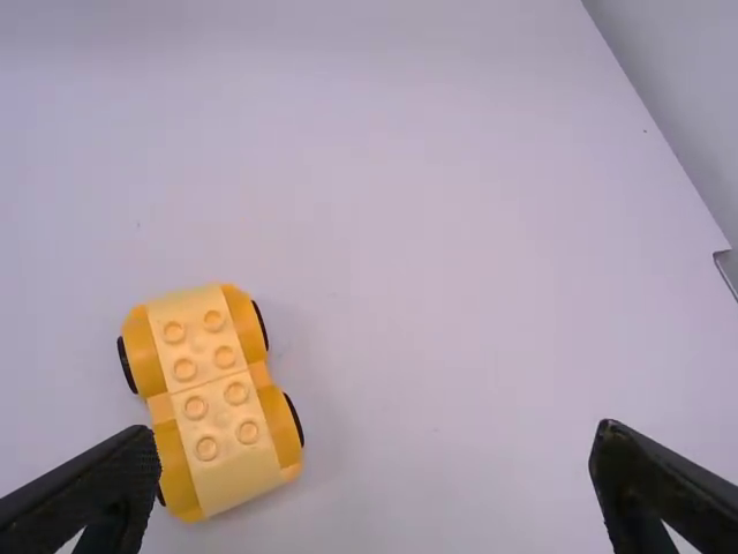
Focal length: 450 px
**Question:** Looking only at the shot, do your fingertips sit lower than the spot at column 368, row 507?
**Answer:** no

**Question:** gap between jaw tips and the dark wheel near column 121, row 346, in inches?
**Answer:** 5.5in

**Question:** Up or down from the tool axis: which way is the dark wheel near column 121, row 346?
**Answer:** down

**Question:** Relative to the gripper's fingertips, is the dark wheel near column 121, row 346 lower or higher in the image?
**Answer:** higher

